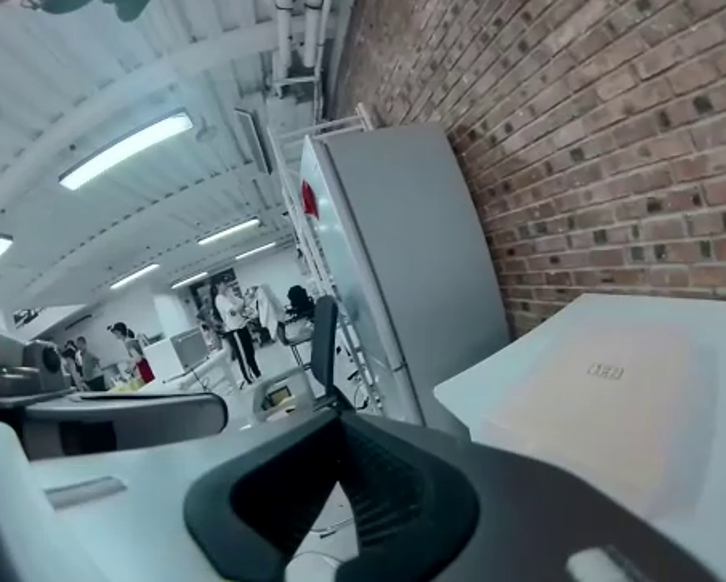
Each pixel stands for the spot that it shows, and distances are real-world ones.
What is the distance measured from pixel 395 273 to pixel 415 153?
45.0cm

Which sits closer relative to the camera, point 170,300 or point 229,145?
point 229,145

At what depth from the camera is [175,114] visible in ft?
3.771

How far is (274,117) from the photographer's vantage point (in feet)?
5.842

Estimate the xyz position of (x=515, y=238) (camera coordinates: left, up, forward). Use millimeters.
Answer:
(-572, 197, 828)

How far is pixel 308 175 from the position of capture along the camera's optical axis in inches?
33.75

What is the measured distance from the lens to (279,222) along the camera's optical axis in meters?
3.655

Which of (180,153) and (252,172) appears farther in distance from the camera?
(252,172)

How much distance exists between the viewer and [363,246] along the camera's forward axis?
75.9cm

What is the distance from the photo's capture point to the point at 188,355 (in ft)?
4.534

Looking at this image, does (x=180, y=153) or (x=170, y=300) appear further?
(x=170, y=300)

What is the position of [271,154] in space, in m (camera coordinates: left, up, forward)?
(1.020, 1.569, 2.430)

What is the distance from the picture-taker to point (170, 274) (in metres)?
3.362

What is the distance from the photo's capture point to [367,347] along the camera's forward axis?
1.021 meters

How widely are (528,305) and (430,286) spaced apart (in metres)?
0.436

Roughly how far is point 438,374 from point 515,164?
2.542 ft

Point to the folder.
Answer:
(609, 403)

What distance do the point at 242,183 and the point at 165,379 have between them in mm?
2858
